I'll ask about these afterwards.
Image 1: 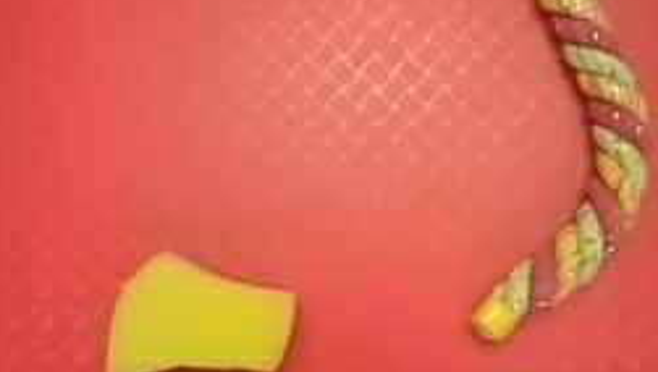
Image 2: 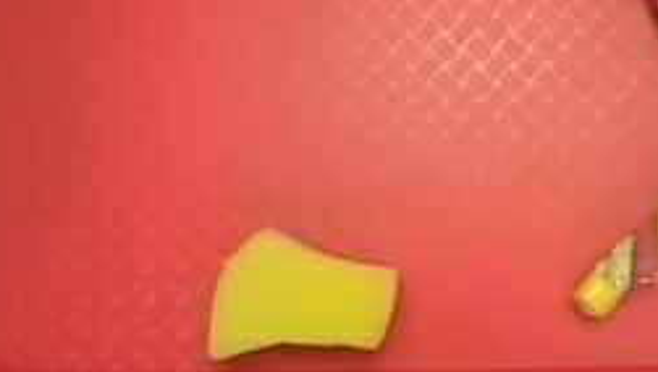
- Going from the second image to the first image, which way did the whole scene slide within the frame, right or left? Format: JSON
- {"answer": "left"}
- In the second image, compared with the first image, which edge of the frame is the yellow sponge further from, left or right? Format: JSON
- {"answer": "left"}
